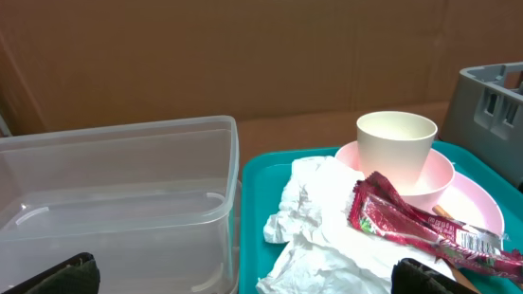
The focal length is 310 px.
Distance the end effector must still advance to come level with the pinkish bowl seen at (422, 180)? About 21.1 centimeters along the axis.
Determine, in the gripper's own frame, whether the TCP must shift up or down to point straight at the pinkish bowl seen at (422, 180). You'd move down.
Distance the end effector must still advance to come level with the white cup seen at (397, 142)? About 20.2 centimeters along the axis.
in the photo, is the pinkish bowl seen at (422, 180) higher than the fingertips Yep.
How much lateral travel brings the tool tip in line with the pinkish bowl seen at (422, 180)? Estimate: 18.5 centimeters to the right.
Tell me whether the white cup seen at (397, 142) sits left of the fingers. Nope.
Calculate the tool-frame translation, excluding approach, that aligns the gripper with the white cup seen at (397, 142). Go 14.4 centimeters to the right and 4.2 centimeters down.
